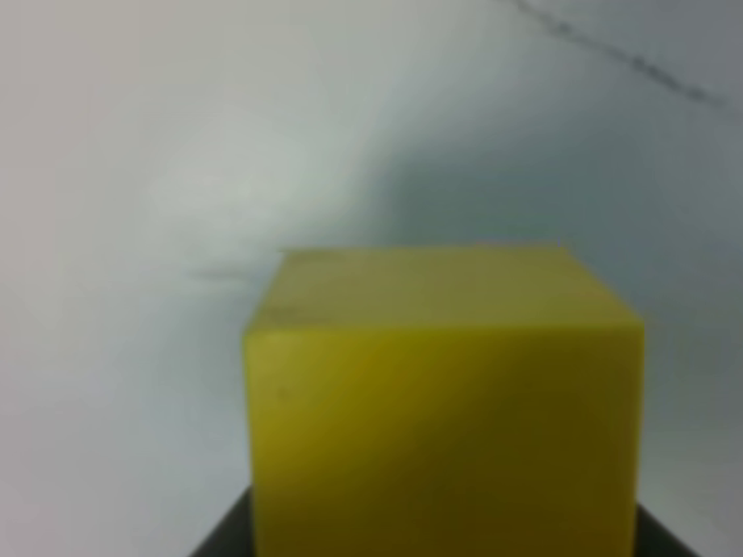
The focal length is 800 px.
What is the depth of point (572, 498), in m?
0.09
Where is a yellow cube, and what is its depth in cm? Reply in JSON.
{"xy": [445, 419], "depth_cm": 8.6}
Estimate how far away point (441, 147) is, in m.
0.17
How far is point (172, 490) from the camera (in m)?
0.19
